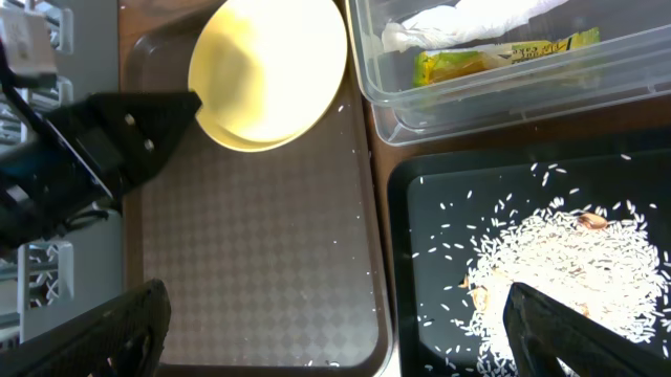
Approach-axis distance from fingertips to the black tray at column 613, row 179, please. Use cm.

About 15.5 cm, forward only.

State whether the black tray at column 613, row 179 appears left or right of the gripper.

The answer is right.

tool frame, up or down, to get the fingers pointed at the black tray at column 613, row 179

Move down.

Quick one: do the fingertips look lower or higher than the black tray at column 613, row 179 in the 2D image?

The fingertips are lower in the 2D image.

